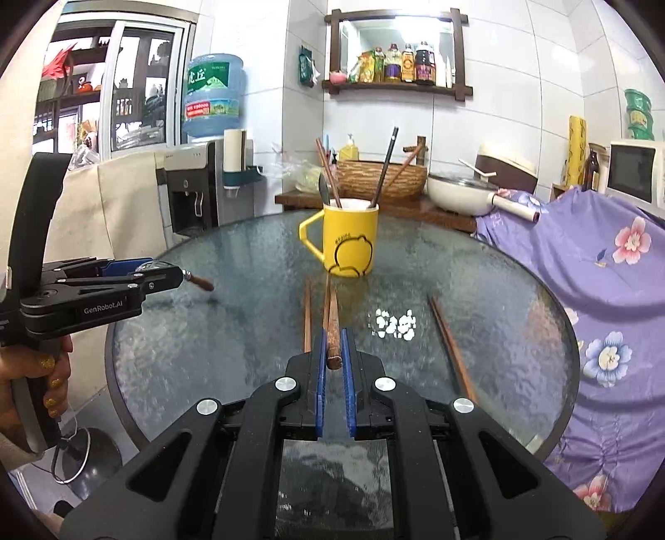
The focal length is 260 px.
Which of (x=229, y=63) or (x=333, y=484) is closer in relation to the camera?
(x=333, y=484)

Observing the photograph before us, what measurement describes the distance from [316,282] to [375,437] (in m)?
0.318

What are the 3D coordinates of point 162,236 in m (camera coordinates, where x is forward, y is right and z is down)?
(1.039, -0.821, -0.150)

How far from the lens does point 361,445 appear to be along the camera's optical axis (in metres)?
0.156

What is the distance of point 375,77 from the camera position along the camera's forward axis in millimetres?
998

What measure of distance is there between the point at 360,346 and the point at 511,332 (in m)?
0.203

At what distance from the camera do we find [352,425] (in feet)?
0.216

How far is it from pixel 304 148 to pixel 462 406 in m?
1.284

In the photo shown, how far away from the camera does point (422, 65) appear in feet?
2.802

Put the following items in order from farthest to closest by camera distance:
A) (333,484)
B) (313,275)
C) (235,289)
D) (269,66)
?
(269,66) → (313,275) → (235,289) → (333,484)

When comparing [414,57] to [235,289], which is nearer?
[235,289]

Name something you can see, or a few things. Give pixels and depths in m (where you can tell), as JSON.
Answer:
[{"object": "glass table", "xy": [478, 283]}, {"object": "yellow mug", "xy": [349, 241], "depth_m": 0.373}, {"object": "brown chopstick", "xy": [333, 332], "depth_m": 0.133}]

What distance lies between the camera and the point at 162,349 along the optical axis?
23.0 centimetres

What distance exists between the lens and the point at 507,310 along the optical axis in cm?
30.9

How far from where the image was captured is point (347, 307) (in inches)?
12.77

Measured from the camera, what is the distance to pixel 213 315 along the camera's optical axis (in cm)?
29.6

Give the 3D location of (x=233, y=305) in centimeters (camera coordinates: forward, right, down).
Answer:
(31.9, -13.0, 4.9)

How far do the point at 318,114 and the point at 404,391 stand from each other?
142.8 centimetres
